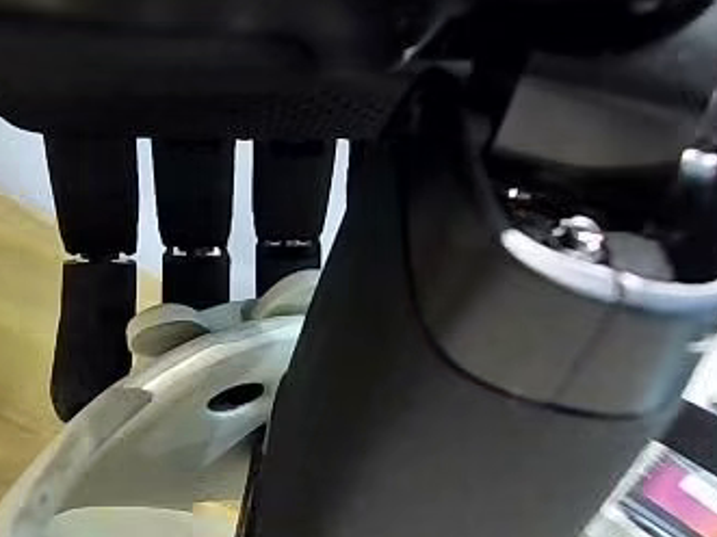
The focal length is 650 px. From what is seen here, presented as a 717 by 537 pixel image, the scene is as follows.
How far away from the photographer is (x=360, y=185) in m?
0.07

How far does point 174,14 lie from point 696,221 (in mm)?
49

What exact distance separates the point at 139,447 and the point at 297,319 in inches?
1.25

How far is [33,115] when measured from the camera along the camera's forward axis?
7.9 cm

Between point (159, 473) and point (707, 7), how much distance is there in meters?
0.09

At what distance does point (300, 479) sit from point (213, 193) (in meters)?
0.08

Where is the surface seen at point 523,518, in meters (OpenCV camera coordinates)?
(0.016, 0.025, 0.070)

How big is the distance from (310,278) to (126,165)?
43mm

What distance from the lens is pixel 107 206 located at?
0.425 feet

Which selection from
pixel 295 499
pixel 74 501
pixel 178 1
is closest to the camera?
pixel 178 1

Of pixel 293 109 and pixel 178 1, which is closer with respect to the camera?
pixel 178 1

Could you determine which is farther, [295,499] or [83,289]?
[83,289]

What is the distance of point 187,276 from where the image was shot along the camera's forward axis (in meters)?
0.14

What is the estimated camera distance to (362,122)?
0.262 feet

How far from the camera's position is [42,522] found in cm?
7.5

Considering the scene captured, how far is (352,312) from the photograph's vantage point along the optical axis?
0.06 metres

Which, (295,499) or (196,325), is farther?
(196,325)

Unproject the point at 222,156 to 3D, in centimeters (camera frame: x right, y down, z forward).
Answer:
(-2.6, -2.1, 12.2)

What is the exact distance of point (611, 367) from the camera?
2.25 inches

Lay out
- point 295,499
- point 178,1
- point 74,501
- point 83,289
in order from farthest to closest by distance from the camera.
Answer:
point 83,289
point 74,501
point 295,499
point 178,1

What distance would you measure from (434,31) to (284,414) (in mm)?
42

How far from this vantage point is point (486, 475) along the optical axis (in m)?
0.07

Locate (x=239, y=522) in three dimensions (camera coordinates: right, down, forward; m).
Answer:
(-0.018, 0.038, 0.097)
